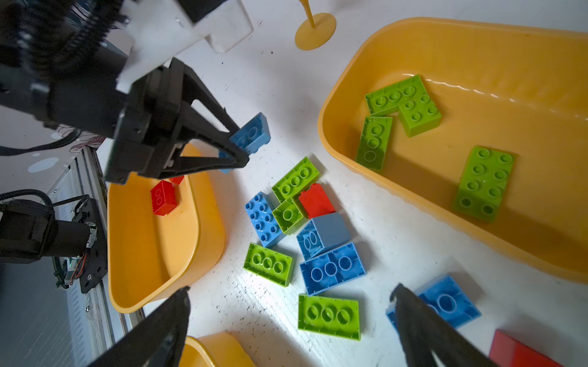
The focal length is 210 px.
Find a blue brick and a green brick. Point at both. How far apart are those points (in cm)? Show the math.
Blue brick: pixel (335, 266), depth ≈ 21.3 cm
Green brick: pixel (329, 316), depth ≈ 21.5 cm
Difference across the image ≈ 5.0 cm
Depth difference = 21.5 - 21.3 = 0.2 cm
Straight-line distance = sqrt(difference across the image^2 + depth difference^2) = sqrt(5.0^2 + 0.2^2) = 5.0 cm
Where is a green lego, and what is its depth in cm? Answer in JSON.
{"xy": [266, 263], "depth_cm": 25.9}
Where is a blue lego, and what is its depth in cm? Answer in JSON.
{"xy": [325, 233], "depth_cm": 21.6}
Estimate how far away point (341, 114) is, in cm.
25.3
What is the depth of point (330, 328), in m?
0.210
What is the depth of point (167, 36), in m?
0.121
